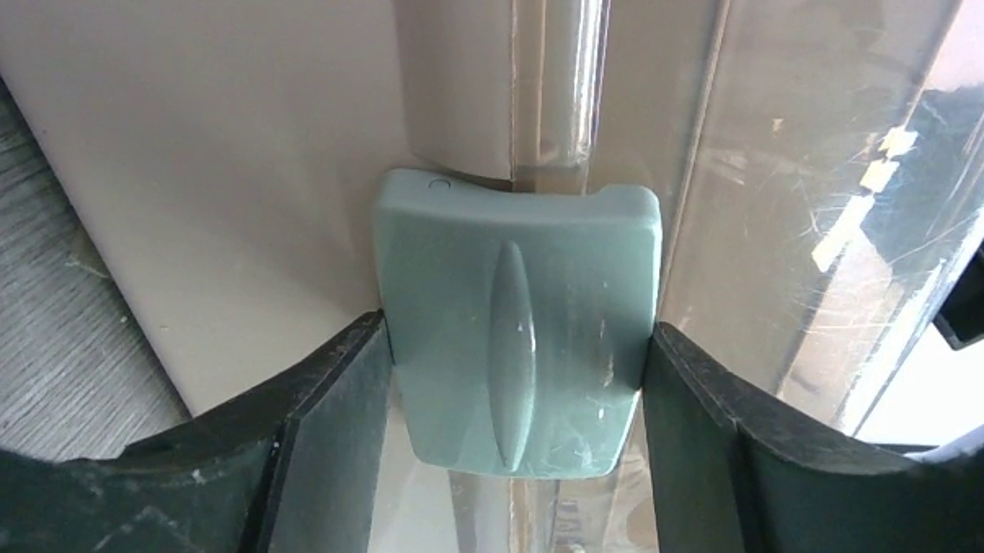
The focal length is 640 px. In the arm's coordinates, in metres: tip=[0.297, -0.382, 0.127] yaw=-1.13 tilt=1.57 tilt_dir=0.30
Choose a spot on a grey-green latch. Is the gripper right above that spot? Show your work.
Grey-green latch: at (519, 296)
Where the gripper would land: (57, 329)
Error right in the image: about -0.028 m (measured in the arm's xy plane; from this camera angle, the point appears right of the landing spot)
Error up in the image: about -0.006 m (measured in the arm's xy plane; from this camera angle, the point appears above the landing spot)
Image right, in the arm's axes = (cos(yaw), sin(yaw)) = (cos(-1.13), sin(-1.13)) = (0.427, -0.904)
Image up, in the arm's axes = (-sin(yaw), cos(yaw)) = (0.904, 0.427)
Move = error right * image right + error up * image up = -0.028 * (0.427, -0.904) + (-0.006) * (0.904, 0.427) = (-0.017, 0.023) m
Goal = tip + move = (0.297, -0.382) + (-0.017, 0.023) = (0.280, -0.359) m
Length of the move = sqrt((-0.017)^2 + 0.023^2) = 0.029 m
Lined up (within 0.02 m)? 0.029 >= 0.02, so no
